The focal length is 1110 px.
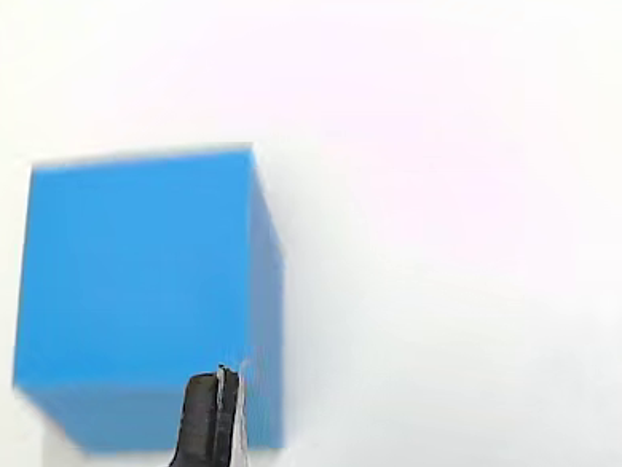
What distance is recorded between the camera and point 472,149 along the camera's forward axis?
26.6 centimetres

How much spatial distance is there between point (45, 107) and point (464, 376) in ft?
0.441

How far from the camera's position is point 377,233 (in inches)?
10.26

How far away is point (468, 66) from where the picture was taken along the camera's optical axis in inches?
10.89

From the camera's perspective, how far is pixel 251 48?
11.36 inches

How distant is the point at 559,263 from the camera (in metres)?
0.251

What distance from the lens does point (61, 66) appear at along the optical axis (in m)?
0.296

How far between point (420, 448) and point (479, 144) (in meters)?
0.077

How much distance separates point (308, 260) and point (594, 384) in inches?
2.86

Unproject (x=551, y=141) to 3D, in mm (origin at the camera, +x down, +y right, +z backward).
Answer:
(-23, 59, -264)

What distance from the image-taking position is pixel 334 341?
25.1 centimetres

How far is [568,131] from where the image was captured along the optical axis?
0.265 m

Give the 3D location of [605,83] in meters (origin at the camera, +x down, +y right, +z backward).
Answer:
(-0.038, 0.074, -0.269)

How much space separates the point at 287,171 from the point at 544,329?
74mm

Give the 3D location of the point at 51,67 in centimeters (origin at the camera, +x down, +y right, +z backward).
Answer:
(-4.6, -7.2, -29.6)

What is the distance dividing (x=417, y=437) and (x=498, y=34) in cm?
10.8

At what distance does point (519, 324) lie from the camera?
246 mm
